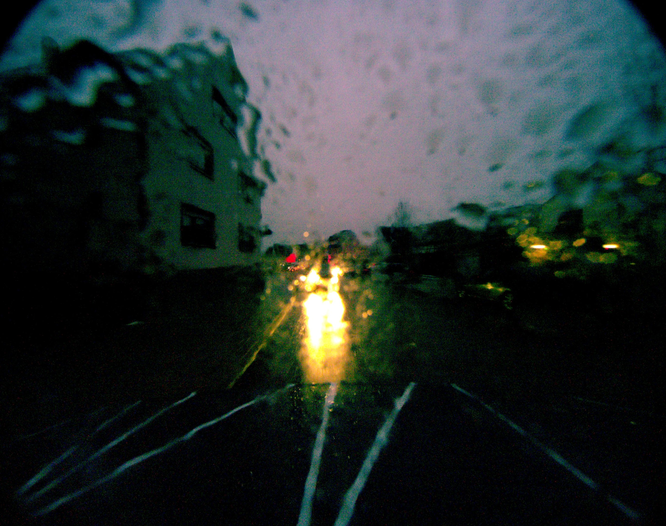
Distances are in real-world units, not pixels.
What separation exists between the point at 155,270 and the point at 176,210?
6.68 feet

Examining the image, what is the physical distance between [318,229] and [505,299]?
130ft

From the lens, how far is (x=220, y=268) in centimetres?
993

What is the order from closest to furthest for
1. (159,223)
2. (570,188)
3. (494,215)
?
1. (159,223)
2. (570,188)
3. (494,215)

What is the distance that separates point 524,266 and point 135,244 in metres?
16.0

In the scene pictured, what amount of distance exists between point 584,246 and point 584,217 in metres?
13.1

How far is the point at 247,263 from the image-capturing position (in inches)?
496

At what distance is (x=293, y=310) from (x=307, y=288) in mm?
8358

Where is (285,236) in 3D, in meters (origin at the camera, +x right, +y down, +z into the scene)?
(-12.32, -7.43, 59.47)

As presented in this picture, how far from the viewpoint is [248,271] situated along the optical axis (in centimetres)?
1254

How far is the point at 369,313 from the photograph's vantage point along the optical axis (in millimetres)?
7877

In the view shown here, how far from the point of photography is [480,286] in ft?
28.7

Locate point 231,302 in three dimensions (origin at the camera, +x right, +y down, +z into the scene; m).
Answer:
(-4.23, 1.54, 9.62)

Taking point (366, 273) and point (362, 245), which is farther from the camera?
point (362, 245)

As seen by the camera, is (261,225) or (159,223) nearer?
(159,223)

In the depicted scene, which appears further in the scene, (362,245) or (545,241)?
(362,245)

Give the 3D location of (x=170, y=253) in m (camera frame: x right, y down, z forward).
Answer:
(-5.05, -0.38, 7.22)

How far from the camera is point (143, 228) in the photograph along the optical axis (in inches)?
252

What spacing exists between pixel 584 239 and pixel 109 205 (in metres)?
20.1

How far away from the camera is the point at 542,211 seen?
935 inches

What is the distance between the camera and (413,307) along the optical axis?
9.02 meters

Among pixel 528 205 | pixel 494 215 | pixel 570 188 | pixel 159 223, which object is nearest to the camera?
pixel 159 223

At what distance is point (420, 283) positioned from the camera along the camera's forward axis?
17775 millimetres
